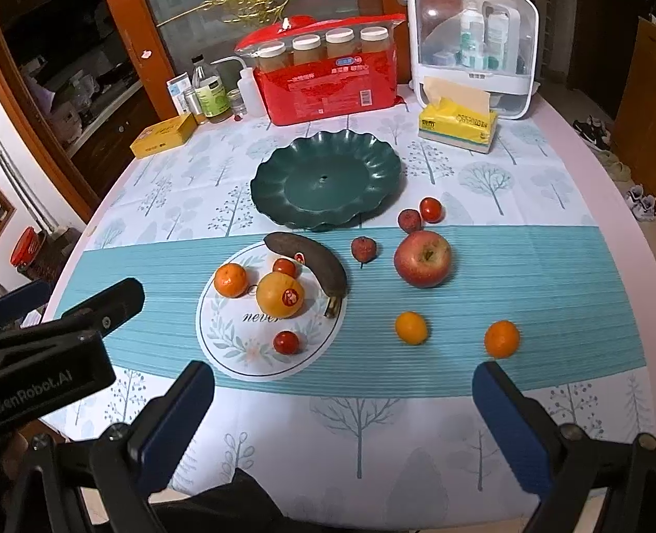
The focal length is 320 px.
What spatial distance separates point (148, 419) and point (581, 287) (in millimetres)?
448

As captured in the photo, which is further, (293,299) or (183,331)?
(183,331)

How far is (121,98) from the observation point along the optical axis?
137.6 centimetres

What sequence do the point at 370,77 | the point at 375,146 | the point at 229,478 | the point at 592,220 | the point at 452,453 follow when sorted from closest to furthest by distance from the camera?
the point at 452,453 → the point at 229,478 → the point at 592,220 → the point at 375,146 → the point at 370,77

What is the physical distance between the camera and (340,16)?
62.0 centimetres

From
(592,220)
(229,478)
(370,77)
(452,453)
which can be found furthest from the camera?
(370,77)

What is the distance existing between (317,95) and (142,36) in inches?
22.87

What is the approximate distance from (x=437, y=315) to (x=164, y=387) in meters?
0.35

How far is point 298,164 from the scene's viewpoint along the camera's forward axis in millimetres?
541

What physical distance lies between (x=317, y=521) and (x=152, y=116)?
7.143ft

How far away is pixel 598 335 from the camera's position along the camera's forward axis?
10.68 inches

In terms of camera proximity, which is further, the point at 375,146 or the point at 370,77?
the point at 370,77

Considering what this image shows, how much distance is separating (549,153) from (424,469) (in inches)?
22.41

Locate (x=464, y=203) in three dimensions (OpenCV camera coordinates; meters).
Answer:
(0.199, -0.093, 0.428)

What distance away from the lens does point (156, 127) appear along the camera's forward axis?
29.39 inches

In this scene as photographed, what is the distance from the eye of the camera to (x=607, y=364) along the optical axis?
0.25 metres

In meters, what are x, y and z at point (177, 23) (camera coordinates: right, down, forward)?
(-0.419, -0.660, 0.598)

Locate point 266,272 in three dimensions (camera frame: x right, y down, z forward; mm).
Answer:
(-83, 8, 421)

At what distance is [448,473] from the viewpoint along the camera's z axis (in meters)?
0.24

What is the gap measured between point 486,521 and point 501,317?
0.23 meters

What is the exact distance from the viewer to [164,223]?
536mm

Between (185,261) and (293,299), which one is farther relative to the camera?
(185,261)

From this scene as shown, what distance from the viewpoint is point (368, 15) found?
23.85 inches
